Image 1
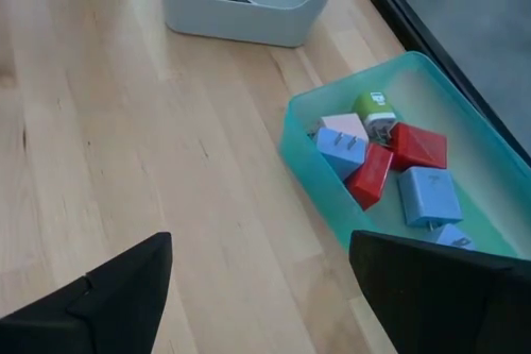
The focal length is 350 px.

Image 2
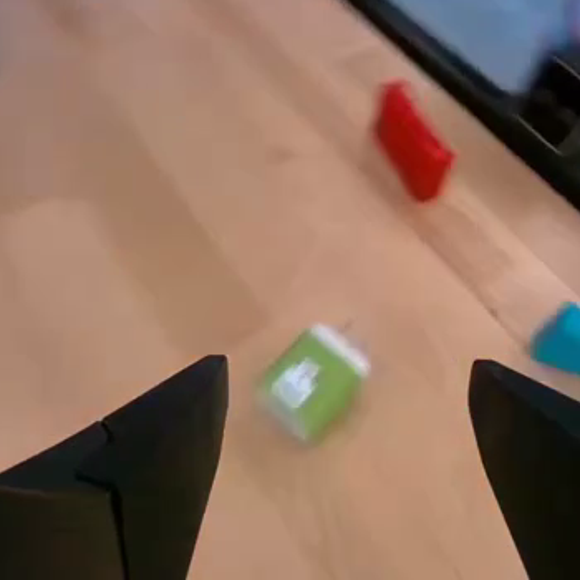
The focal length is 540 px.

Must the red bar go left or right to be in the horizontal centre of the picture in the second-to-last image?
left
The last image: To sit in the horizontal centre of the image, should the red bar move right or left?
left
